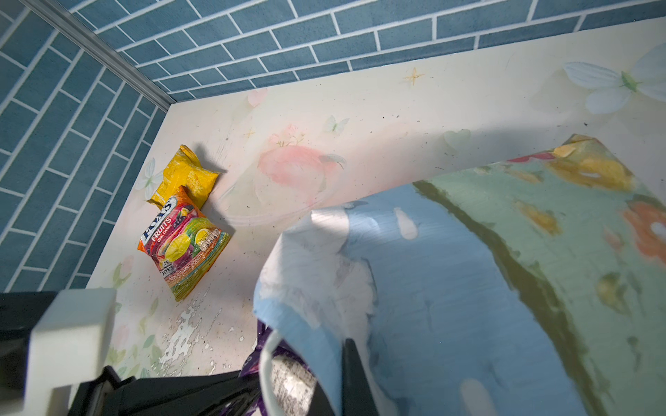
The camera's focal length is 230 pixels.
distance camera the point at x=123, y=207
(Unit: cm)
60.5
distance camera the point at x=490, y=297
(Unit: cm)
9.1
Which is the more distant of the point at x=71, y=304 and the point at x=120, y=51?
point at x=120, y=51
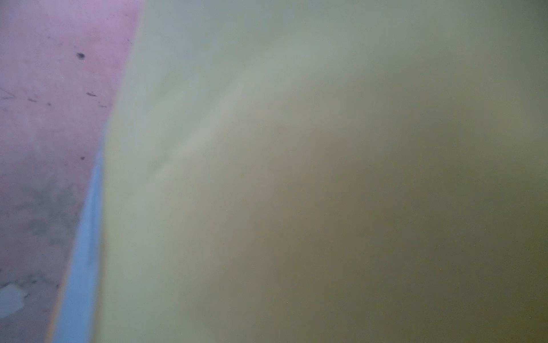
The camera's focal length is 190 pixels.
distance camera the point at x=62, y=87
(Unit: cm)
9.3
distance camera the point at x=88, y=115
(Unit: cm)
9.6
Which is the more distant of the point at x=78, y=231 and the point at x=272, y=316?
point at x=78, y=231
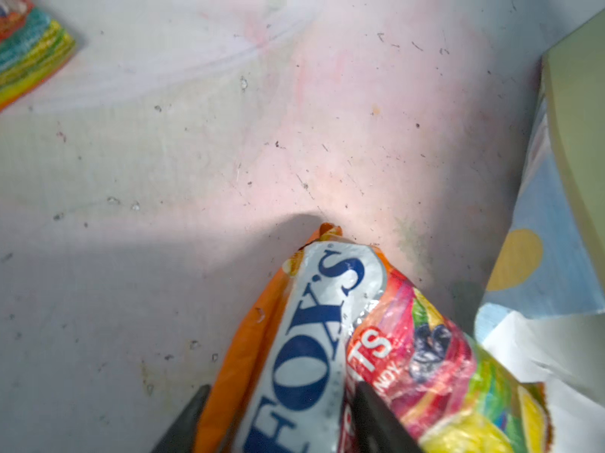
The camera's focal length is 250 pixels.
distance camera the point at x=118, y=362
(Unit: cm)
9.6
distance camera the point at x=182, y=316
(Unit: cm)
10.9
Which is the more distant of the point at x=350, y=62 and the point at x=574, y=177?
point at x=350, y=62
